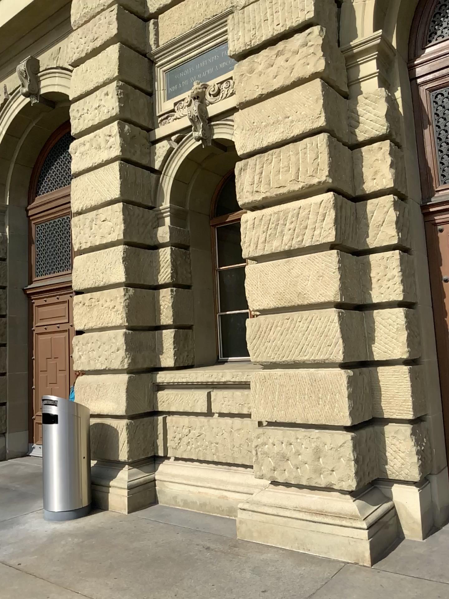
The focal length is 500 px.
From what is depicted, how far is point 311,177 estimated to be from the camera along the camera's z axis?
4.35 metres

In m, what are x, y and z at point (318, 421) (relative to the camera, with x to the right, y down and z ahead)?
(0.80, 1.09, 4.22)

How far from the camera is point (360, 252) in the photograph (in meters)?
4.45

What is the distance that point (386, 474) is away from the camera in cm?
441

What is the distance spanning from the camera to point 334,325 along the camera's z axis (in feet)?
14.0

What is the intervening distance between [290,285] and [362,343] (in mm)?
821

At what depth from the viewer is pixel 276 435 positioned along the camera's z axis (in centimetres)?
435

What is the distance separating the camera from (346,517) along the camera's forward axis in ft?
12.6

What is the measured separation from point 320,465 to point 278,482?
465 mm

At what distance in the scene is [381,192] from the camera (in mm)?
4512

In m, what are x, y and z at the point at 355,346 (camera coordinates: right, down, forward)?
(1.16, 0.47, 4.38)

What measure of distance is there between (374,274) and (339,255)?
14.1 inches

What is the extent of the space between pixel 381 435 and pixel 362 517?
84 centimetres

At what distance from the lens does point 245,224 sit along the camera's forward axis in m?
4.59

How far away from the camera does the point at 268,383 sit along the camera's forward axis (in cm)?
445

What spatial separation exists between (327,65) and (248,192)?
51.4 inches

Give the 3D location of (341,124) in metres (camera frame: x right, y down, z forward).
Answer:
(1.07, -1.53, 4.51)
